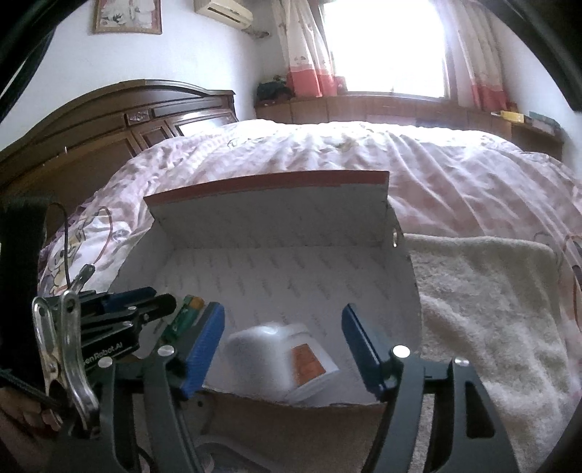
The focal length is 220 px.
[request] If you measured from the camera, would point [294, 368] or point [163, 154] be closer?
[reply] point [294, 368]
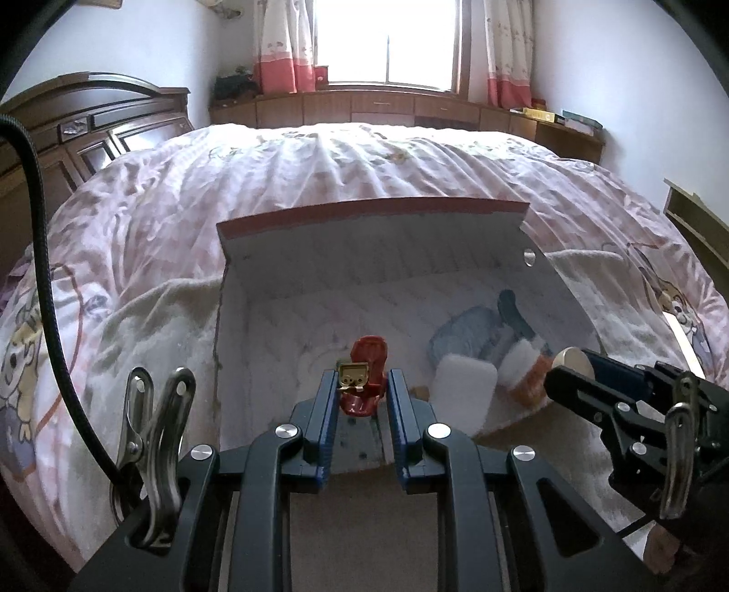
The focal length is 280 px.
[request] If you measured from the camera, would point [351, 357] or point [229, 284] be closer?
[reply] point [351, 357]
